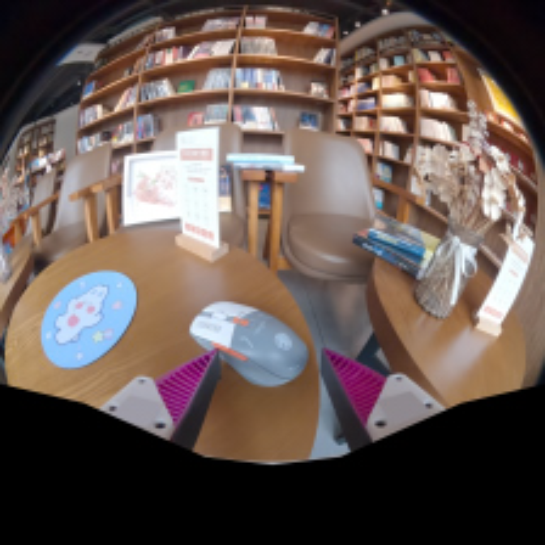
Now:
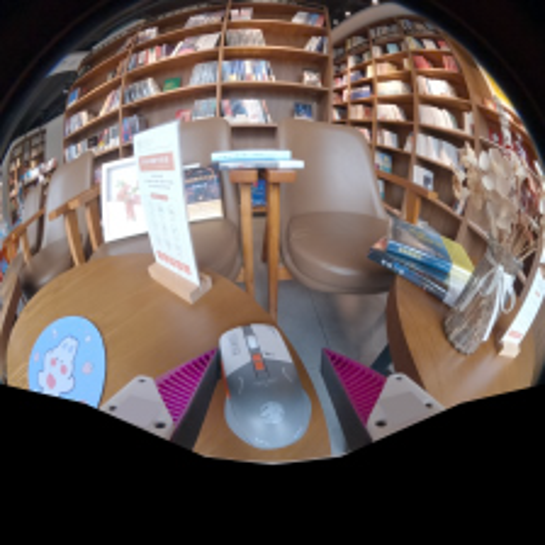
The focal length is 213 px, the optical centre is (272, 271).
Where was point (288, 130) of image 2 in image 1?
[293, 138]
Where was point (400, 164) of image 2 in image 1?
[400, 175]
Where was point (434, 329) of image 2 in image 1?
[405, 295]
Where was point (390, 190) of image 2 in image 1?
[389, 200]
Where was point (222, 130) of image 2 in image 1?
[235, 134]
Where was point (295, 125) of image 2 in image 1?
[300, 133]
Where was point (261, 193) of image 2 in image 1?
[266, 195]
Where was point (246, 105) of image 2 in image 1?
[256, 113]
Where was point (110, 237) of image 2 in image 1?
[129, 221]
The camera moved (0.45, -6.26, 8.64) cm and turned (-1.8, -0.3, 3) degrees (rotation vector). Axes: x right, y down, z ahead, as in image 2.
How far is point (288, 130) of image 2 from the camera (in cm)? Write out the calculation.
Same point in image 1: (293, 138)
Lens distortion: too large to triangulate
Depth ≈ 72.4 cm
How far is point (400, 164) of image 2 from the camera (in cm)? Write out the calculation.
Same point in image 1: (400, 175)
Lens distortion: too large to triangulate
Depth ≈ 196.0 cm
